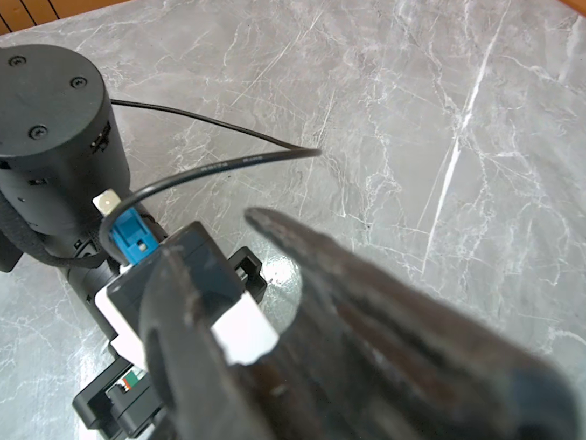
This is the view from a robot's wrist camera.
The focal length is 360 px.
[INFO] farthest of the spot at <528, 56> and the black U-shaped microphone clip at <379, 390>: the spot at <528, 56>
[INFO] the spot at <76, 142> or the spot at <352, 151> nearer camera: the spot at <76, 142>
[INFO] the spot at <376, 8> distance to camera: 45 centimeters
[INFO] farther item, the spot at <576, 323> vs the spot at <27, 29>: the spot at <27, 29>
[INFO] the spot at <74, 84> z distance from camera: 14 centimeters
